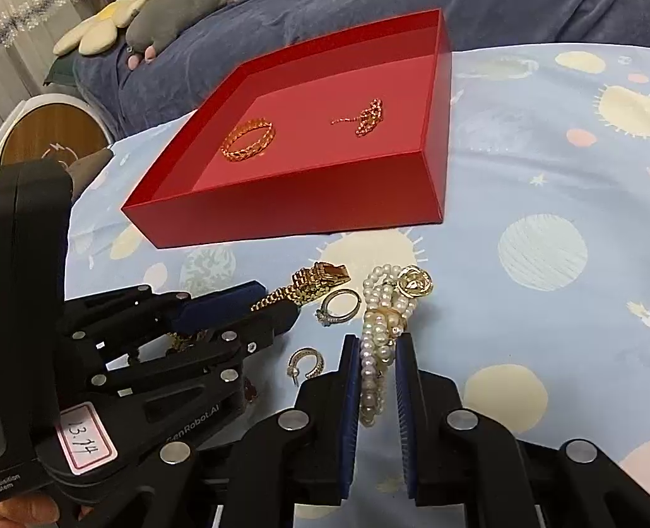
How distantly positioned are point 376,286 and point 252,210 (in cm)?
12.1

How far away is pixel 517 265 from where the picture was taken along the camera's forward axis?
6.81 inches

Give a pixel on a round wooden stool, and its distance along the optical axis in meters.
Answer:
(52, 138), 0.971 meters

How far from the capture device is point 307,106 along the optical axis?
0.37m

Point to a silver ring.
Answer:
[337, 306]

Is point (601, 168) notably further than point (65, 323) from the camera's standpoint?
Yes

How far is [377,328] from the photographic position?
127mm

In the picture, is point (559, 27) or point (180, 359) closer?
point (180, 359)

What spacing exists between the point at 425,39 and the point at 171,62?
2.989ft

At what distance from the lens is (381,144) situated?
275 mm

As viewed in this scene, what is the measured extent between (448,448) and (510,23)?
77.7cm

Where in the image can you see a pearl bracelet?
(380, 334)

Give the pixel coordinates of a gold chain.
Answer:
[368,119]

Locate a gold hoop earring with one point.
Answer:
(306, 362)

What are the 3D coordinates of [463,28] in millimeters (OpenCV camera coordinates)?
(258, -463, 623)

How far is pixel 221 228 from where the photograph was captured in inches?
10.36

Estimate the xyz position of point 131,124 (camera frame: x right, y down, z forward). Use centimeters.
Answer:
(-66.3, -45.0, 112.9)

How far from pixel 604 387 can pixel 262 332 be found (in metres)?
0.15

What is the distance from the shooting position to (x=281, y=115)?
1.240 feet

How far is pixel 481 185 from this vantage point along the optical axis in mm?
213

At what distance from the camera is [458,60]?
317mm

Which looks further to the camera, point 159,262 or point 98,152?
point 98,152

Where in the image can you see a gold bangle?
(249, 139)
